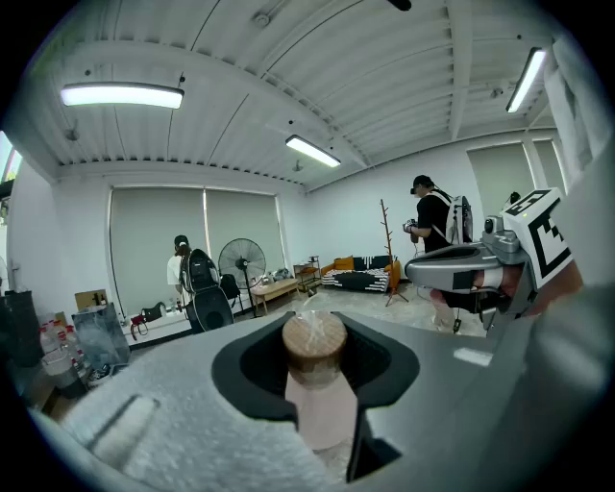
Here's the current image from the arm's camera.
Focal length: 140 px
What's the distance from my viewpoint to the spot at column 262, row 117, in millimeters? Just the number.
1444
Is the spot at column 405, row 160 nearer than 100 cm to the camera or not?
Nope.
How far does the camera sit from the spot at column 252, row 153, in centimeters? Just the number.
216
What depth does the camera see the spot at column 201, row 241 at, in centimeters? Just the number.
228
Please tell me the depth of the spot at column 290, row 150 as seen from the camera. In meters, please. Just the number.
2.29
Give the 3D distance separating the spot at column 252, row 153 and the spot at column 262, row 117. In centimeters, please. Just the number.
82
